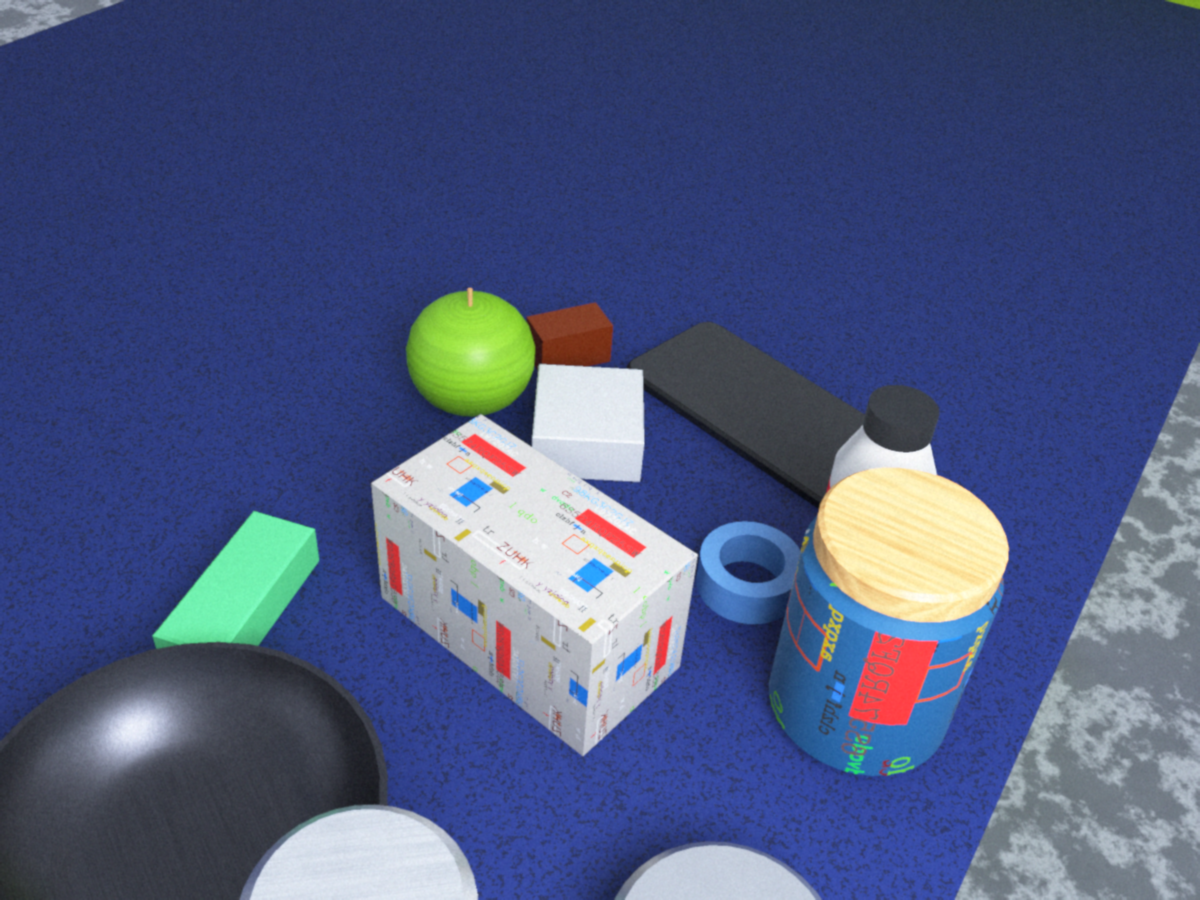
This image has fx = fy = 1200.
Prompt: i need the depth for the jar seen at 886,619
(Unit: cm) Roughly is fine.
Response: 45 centimeters

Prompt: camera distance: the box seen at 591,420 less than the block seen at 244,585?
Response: No

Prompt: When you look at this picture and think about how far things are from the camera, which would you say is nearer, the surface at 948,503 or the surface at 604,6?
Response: The surface at 948,503

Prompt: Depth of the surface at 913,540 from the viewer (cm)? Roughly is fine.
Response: 46 centimeters

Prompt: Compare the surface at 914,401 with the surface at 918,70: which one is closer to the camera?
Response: The surface at 914,401

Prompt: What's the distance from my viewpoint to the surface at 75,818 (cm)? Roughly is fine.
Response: 47 centimeters

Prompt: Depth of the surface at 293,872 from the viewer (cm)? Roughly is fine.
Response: 34 centimeters

